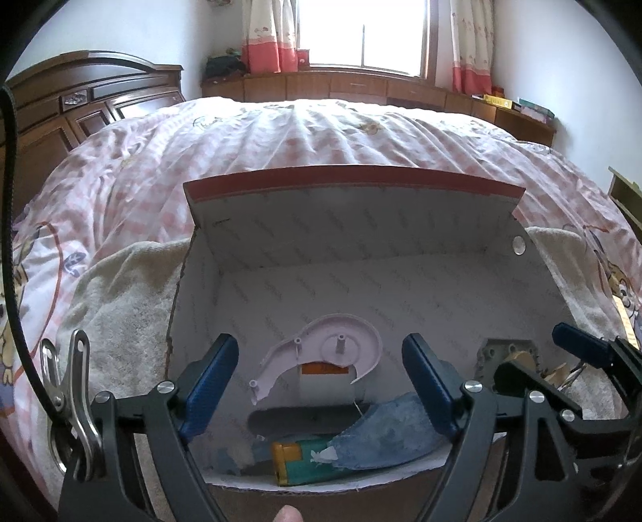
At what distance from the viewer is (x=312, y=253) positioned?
0.203 meters

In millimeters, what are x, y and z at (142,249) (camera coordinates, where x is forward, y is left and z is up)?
(210, 188, 22)

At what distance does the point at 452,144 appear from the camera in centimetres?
37.8

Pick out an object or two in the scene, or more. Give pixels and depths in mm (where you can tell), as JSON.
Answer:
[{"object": "pink checked bedspread", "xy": [321, 136], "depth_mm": 358}, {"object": "dark wooden headboard", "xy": [80, 105]}, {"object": "open white cardboard box", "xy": [401, 257], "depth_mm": 217}, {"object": "pink plastic casing", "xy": [321, 353], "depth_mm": 119}]

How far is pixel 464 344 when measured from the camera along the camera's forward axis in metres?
0.162

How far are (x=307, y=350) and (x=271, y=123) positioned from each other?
473 mm

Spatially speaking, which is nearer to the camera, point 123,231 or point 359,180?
point 359,180

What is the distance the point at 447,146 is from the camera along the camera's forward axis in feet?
1.257

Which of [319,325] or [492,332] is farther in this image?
[492,332]

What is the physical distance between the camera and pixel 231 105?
906 millimetres

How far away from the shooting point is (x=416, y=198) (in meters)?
0.167

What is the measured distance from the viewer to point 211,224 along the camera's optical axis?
0.163 metres

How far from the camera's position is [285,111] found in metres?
0.480

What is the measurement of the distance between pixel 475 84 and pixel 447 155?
2585 mm

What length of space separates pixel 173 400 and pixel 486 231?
26.5 cm

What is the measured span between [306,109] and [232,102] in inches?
31.91

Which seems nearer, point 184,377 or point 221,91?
point 184,377

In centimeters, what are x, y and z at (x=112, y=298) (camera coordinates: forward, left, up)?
(18.2, 21.1, -2.9)
